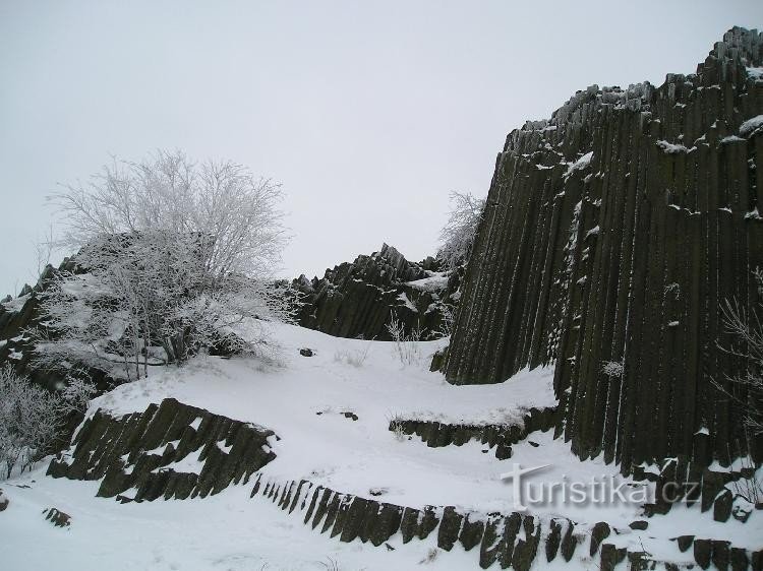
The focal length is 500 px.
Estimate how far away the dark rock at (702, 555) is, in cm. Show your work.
Endpoints: (704, 539), (704, 570)
Physical size ≈ 35.9 cm
Size in pixels = 570 - 539 = 31 px
Depth = focal length · physical size / size in pixels = 500 · 35.9 / 31 = 579.0 cm
